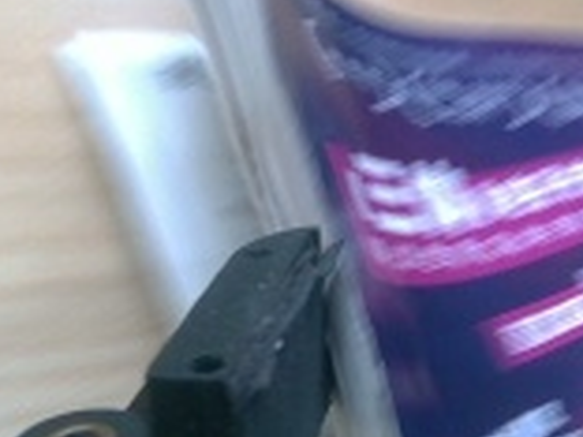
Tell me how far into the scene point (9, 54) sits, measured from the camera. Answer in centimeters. 16.3
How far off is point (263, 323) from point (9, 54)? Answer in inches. 4.1
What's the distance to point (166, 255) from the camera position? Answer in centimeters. 13.7
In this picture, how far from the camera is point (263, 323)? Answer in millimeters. 80
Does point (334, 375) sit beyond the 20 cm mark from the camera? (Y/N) N
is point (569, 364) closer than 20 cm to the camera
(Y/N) Y
